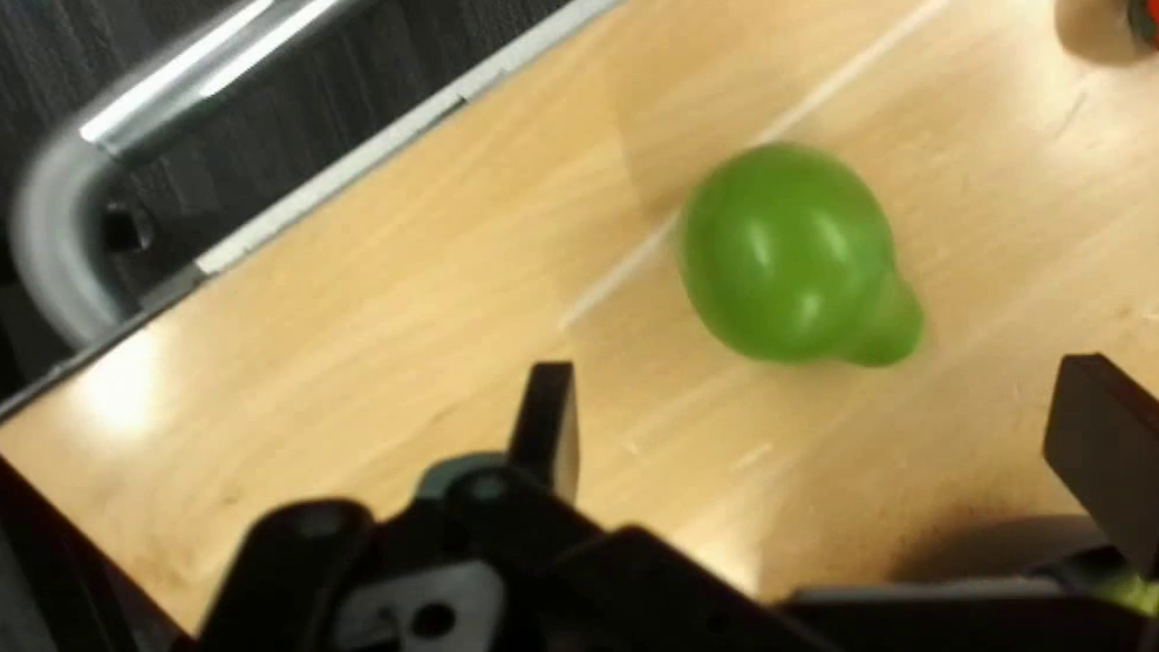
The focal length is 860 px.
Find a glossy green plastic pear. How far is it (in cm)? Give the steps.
Location: (785, 252)
Edges: (745, 151), (828, 360)
Apparent span = sqrt((828 - 745)^2 + (360 - 151)^2) = 225 px
Real span ≈ 6.4 cm
Depth = focal length * real span / apparent span = 860 * 6.4 / 225 = 24.5 cm
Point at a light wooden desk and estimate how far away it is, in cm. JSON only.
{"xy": [465, 284], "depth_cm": 28.8}
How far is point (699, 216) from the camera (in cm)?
24.1
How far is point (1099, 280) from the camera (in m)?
0.32
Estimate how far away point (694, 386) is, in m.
0.31
